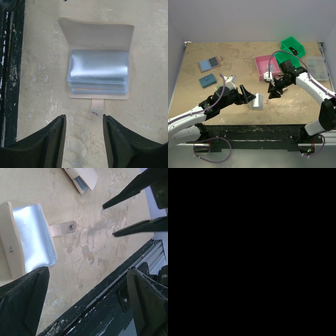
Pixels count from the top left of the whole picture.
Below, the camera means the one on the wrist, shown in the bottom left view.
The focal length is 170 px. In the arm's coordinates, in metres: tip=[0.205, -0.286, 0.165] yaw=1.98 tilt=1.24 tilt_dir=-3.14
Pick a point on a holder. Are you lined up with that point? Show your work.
Holder: at (25, 240)
Spot straight below the gripper: (13, 273)
Gap right in the picture ≈ 0.000 m
Gap up in the picture ≈ 0.046 m
Picture right, in the arm's axes = (cos(yaw), sin(yaw)) = (cos(1.98), sin(1.98)) = (-0.398, 0.917)
Picture up, in the arm's axes = (-sin(yaw), cos(yaw)) = (-0.917, -0.398)
Move = gap right × picture right + gap up × picture up = 0.000 × (-0.398, 0.917) + 0.046 × (-0.917, -0.398) = (-0.042, -0.018) m
Target = tip + move = (0.205, -0.286) + (-0.042, -0.018) = (0.163, -0.304) m
Distance to move = √((-0.042)² + (-0.018)²) = 0.046 m
Lined up (within 0.02 m)? 0.046 ≥ 0.02, so no
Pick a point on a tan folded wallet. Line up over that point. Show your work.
Tan folded wallet: at (74, 168)
Spot straight below the gripper: (13, 273)
Gap right in the picture ≈ 0.078 m
Gap up in the picture ≈ 0.200 m
Picture right, in the arm's axes = (cos(yaw), sin(yaw)) = (cos(1.98), sin(1.98)) = (-0.398, 0.917)
Picture up, in the arm's axes = (-sin(yaw), cos(yaw)) = (-0.917, -0.398)
Move = gap right × picture right + gap up × picture up = 0.078 × (-0.398, 0.917) + 0.200 × (-0.917, -0.398) = (-0.214, -0.008) m
Target = tip + move = (0.205, -0.286) + (-0.214, -0.008) = (-0.009, -0.294) m
Distance to move = √((-0.214)² + (-0.008)²) = 0.214 m
Lined up before moving (within 0.02 m)? 0.214 ≥ 0.02, so no
